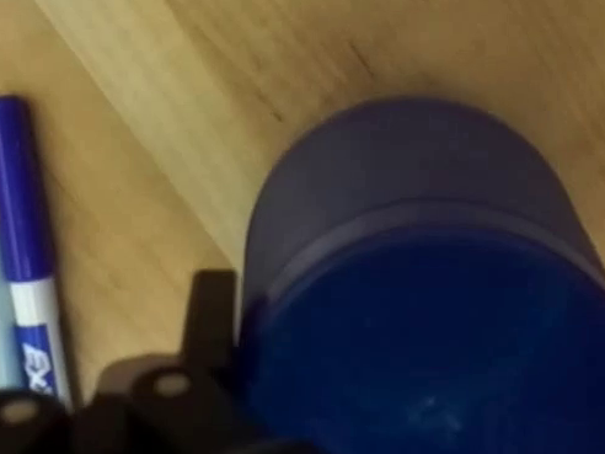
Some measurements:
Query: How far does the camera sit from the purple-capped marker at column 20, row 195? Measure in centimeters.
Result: 22.1 centimeters.
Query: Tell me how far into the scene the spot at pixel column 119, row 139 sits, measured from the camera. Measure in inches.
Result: It's 9.0 inches away.
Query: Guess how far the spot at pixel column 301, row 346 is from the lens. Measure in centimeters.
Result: 12.9 centimeters from the camera.
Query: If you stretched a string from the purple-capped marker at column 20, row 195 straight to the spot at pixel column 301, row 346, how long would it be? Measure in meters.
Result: The distance is about 0.118 meters.
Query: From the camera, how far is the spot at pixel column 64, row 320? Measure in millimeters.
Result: 236 millimeters, roughly.
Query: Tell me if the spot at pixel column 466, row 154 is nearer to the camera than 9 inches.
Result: Yes.
